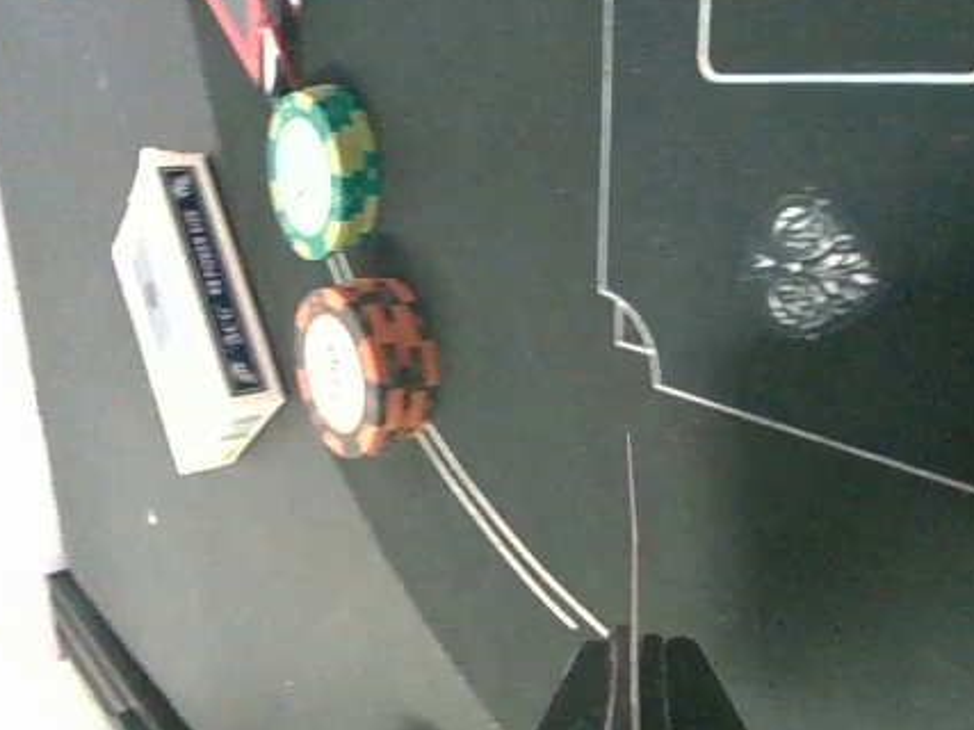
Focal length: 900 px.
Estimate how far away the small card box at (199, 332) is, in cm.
29.3
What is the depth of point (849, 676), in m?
0.13
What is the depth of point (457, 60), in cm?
17.7
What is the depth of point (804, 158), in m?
0.12
